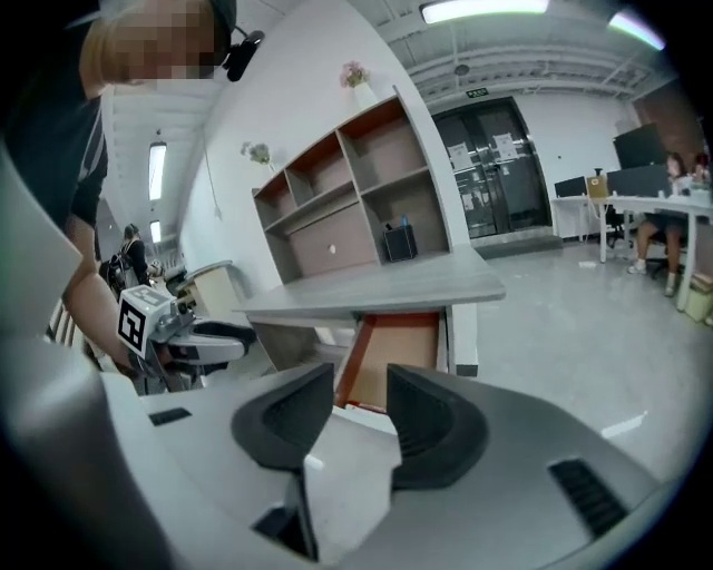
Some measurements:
How much is the distance from pixel (489, 252) to the drawer at (403, 340), in millimetres?
Answer: Roughly 2658 millimeters
Which has the larger depth value, pixel (455, 203) or the drawer at (403, 340)?
Answer: Pixel (455, 203)
Checking: how far is pixel (259, 269) from my camera right now, in millimetres?
Answer: Roughly 1248 millimeters
Between pixel (259, 269) and pixel (371, 227), how far is it, in millimetres?
Answer: Roughly 1082 millimeters
100 millimeters — is pixel (421, 391) closer than that to the camera?
Answer: Yes
pixel (404, 381) vs pixel (418, 140), which is further away
Answer: Pixel (418, 140)
